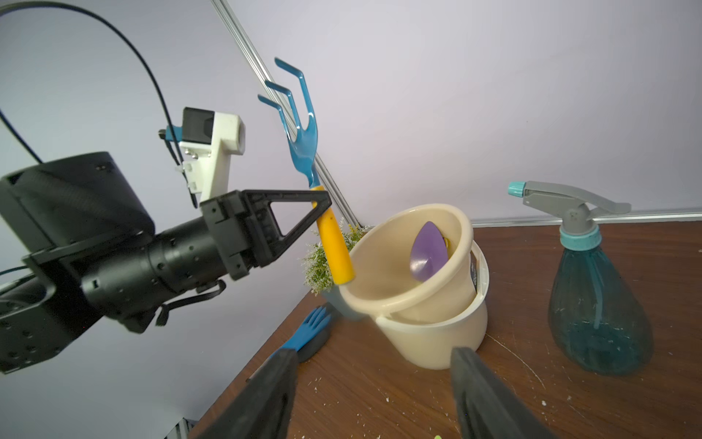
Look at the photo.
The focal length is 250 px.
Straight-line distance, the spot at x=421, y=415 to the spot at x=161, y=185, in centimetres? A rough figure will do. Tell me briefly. The distance of the spot at x=421, y=415 from the spot at x=161, y=185 is about 71 cm.
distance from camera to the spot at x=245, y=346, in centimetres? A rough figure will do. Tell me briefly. The spot at x=245, y=346 lies at roughly 71 cm from the camera.
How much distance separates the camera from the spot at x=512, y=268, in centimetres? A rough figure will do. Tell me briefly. The range from the camera to the spot at x=512, y=268 is 48 cm.
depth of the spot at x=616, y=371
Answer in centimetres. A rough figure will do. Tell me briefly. The estimated depth of the spot at x=616, y=371 from the camera is 28 cm.
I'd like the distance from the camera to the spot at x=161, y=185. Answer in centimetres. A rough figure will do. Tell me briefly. In camera coordinates, the spot at x=161, y=185 has a depth of 59 cm.
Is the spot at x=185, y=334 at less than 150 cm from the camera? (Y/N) Y
